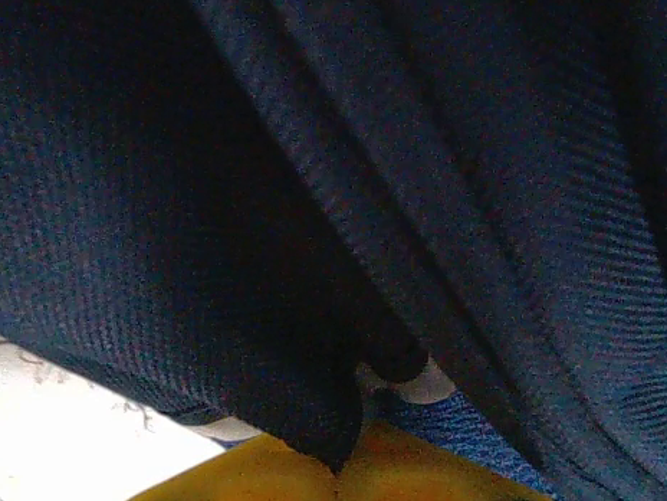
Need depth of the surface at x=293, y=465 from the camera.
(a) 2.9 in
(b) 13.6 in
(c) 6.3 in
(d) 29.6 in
(a)

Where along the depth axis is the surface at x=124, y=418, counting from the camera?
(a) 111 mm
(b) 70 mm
(a)

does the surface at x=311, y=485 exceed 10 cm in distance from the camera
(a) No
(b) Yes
(a)

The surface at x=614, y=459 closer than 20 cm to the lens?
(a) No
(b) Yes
(b)

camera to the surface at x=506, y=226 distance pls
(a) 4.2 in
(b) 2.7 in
(b)

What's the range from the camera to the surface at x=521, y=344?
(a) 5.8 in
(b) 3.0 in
(b)

